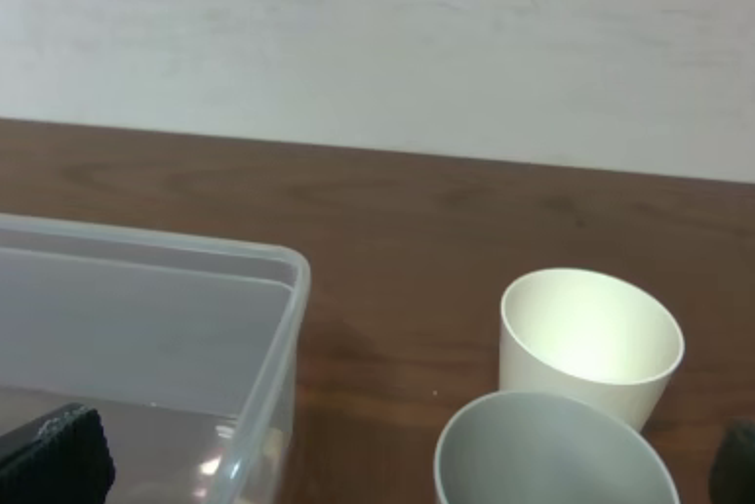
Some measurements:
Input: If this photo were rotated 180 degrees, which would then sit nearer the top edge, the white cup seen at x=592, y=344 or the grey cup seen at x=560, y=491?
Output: The grey cup.
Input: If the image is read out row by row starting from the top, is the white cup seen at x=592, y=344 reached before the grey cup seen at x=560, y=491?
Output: Yes.
